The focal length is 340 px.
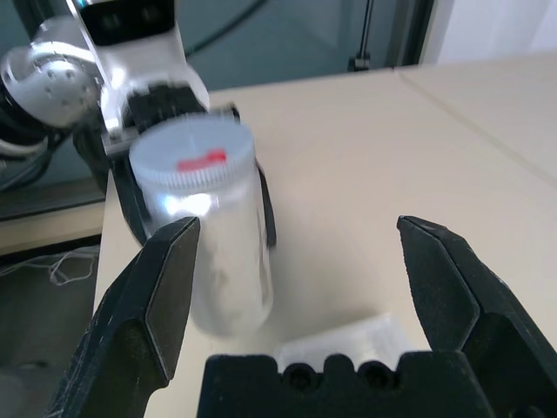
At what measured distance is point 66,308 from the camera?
1001 mm

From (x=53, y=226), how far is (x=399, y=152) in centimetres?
110.4

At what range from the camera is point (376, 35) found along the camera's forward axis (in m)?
1.505

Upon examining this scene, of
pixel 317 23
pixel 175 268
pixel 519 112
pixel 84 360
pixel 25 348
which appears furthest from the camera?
pixel 317 23

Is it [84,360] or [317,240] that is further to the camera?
[317,240]

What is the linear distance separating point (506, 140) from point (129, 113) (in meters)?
0.555

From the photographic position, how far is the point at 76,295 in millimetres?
1033

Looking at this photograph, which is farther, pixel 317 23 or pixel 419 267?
pixel 317 23

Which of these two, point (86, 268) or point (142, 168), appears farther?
point (86, 268)

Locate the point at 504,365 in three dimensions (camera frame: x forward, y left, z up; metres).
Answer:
(0.075, -0.051, -0.035)

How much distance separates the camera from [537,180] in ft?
1.463

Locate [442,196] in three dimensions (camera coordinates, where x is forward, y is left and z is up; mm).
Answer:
(430, -212, 16)

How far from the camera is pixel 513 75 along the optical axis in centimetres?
74.0

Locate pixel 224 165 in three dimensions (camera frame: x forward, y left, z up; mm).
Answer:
(125, 18, 16)

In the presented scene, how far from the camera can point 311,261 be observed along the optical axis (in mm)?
359

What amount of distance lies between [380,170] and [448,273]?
1.335 feet

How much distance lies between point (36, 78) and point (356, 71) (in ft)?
2.536

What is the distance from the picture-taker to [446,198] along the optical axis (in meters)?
0.425

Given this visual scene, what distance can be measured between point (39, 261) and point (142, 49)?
1.196 m

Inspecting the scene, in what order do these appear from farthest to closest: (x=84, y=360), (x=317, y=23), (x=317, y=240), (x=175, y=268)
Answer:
1. (x=317, y=23)
2. (x=317, y=240)
3. (x=175, y=268)
4. (x=84, y=360)

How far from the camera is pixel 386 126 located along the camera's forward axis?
57.9 centimetres

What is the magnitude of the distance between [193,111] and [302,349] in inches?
7.90

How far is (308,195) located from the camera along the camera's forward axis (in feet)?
1.460
